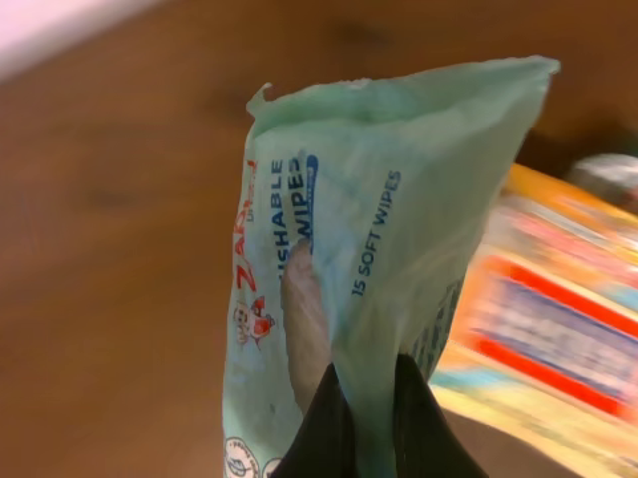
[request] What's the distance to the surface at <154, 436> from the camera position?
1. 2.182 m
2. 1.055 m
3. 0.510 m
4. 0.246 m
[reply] 4. 0.246 m
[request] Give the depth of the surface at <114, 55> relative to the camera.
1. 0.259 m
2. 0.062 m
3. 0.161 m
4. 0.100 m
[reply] 1. 0.259 m
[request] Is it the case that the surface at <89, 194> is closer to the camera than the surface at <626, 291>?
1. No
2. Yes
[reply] 1. No
